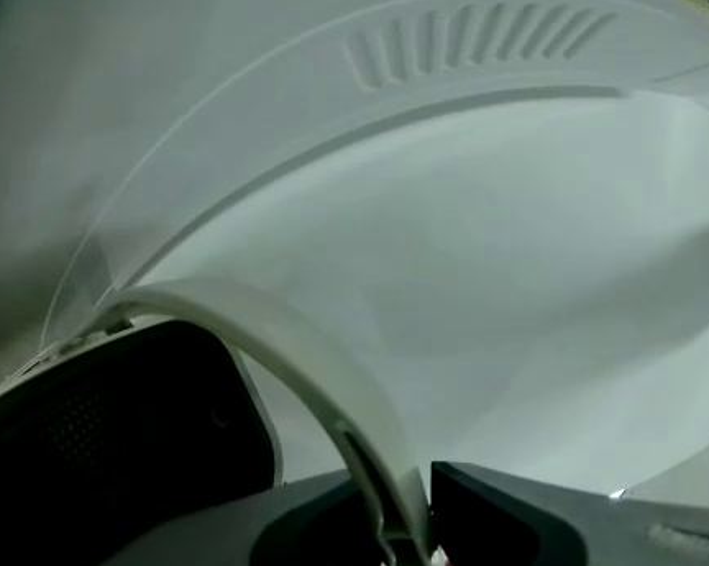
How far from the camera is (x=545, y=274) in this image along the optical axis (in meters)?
0.195

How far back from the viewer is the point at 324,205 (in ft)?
0.697

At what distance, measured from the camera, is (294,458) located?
341mm

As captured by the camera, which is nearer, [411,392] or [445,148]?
[445,148]

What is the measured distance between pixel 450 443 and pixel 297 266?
307 millimetres

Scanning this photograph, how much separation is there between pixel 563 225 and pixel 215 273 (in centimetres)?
33.9

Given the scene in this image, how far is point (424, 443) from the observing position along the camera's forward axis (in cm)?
28.9

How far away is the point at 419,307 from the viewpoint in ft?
0.751

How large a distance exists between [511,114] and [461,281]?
0.149 meters

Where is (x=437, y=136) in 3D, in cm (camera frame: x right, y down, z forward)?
(5.9, -11.6, 17.9)

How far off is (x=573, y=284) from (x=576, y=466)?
1.405ft

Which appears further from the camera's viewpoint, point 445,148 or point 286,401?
point 286,401

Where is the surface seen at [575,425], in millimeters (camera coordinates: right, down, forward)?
(345, 215, 249)

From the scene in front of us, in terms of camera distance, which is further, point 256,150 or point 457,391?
point 457,391

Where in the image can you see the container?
[61, 476]

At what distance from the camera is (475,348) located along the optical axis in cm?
23.4

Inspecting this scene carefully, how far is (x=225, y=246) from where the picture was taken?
0.785 feet

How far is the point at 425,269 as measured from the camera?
0.708ft
